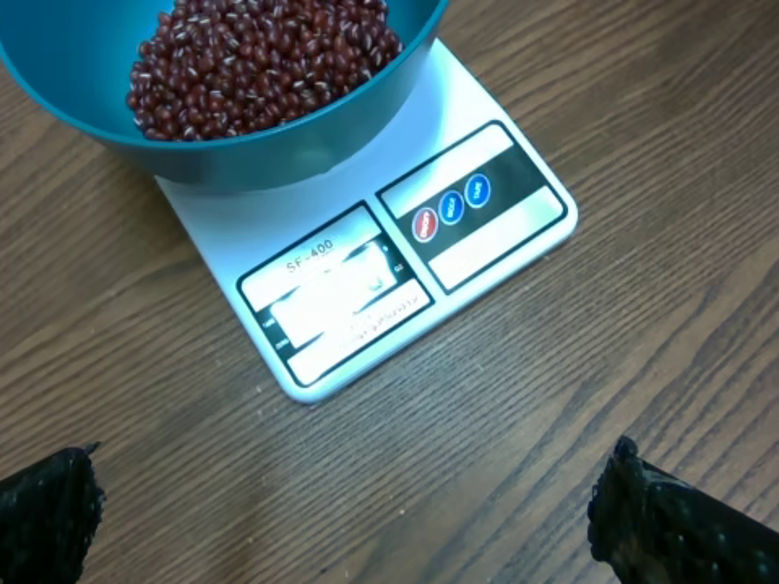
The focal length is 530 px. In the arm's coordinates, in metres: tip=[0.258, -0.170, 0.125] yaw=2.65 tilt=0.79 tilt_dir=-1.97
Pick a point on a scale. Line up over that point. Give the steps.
Scale: at (401, 258)
Spot straight below the gripper: (379, 478)
Error right in the picture ~ 0.010 m
Error up in the picture ~ 0.091 m
Picture right, in the arm's axes = (cos(yaw), sin(yaw)) = (cos(2.65), sin(2.65)) = (-0.882, 0.472)
Picture up, in the arm's axes = (-sin(yaw), cos(yaw)) = (-0.472, -0.882)
Move = error right * picture right + error up * picture up = 0.010 * (-0.882, 0.472) + 0.091 * (-0.472, -0.882) = (-0.052, -0.076) m
Target = tip + move = (0.258, -0.170) + (-0.052, -0.076) = (0.206, -0.246) m
Distance to move = sqrt((-0.052)**2 + (-0.076)**2) = 0.092 m
Lined up before moving (within 0.02 m)? 0.092 >= 0.02, so no
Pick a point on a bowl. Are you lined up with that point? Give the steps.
Bowl: at (255, 154)
Spot straight below the gripper: (379, 478)
Error right in the picture ~ -0.035 m
Error up in the picture ~ 0.095 m
Picture right, in the arm's axes = (cos(yaw), sin(yaw)) = (cos(2.65), sin(2.65)) = (-0.882, 0.472)
Picture up, in the arm's axes = (-sin(yaw), cos(yaw)) = (-0.472, -0.882)
Move = error right * picture right + error up * picture up = -0.035 * (-0.882, 0.472) + 0.095 * (-0.472, -0.882) = (-0.014, -0.100) m
Target = tip + move = (0.258, -0.170) + (-0.014, -0.100) = (0.244, -0.270) m
Distance to move = sqrt((-0.014)**2 + (-0.100)**2) = 0.101 m
Lined up (within 0.02 m)? 0.101 >= 0.02, so no
